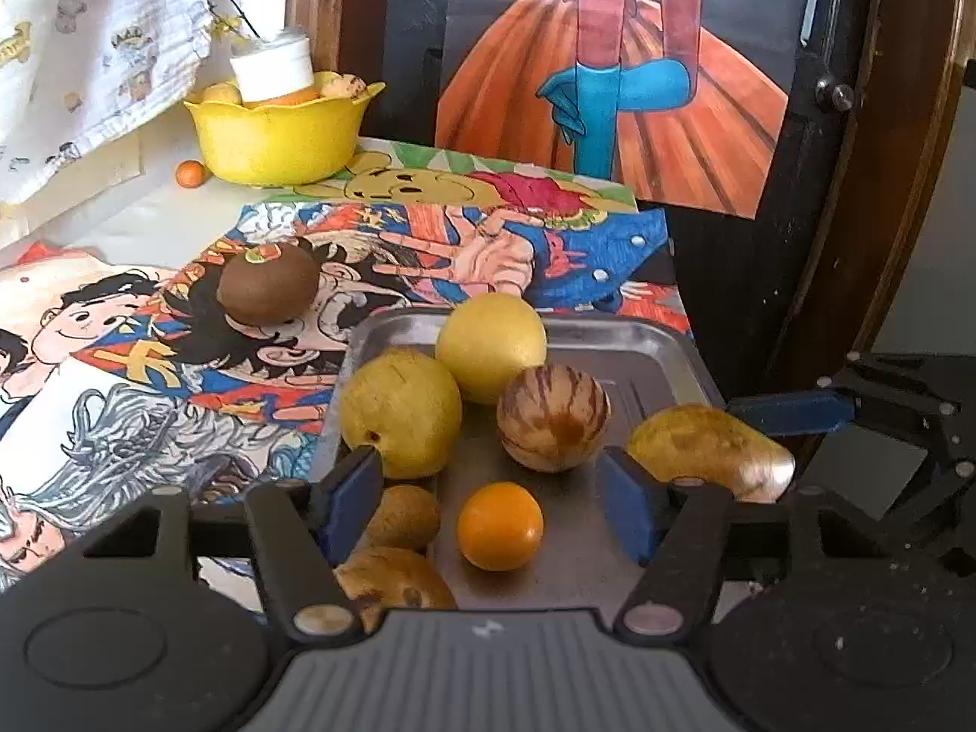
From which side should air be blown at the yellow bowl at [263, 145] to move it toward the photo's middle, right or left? left
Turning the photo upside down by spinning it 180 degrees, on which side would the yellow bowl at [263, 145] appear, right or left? right
